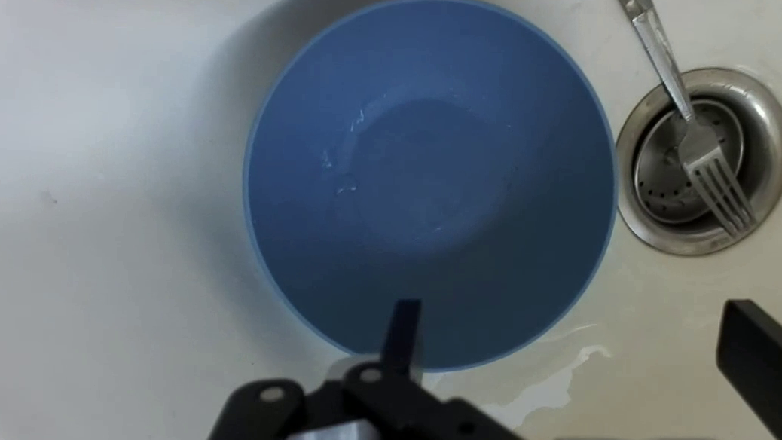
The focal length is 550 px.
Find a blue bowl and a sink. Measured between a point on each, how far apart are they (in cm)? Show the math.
Blue bowl: pixel (435, 167), depth ≈ 32.4 cm
Sink: pixel (96, 319), depth ≈ 33.0 cm
Gap in the image plane ≈ 22.1 cm
Depth gap = 33.0 - 32.4 = 0.6 cm
Distance = √(gap in the image plane² + depth gap²) = √(22.1² + 0.6²) = 22.1 cm
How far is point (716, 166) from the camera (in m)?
0.34
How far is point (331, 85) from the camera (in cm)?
26.7
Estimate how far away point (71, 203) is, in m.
0.31
